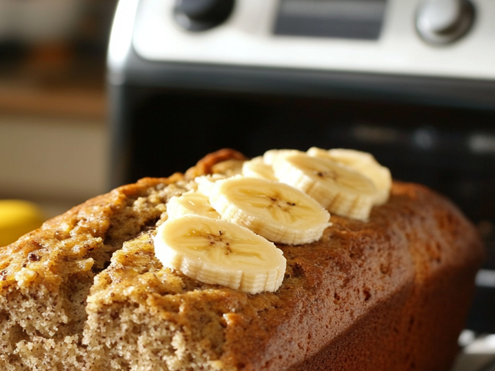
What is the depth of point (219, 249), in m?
0.765
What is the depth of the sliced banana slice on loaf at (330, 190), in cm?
82.4
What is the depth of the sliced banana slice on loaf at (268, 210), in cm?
79.3
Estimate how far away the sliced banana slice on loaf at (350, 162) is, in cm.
85.5
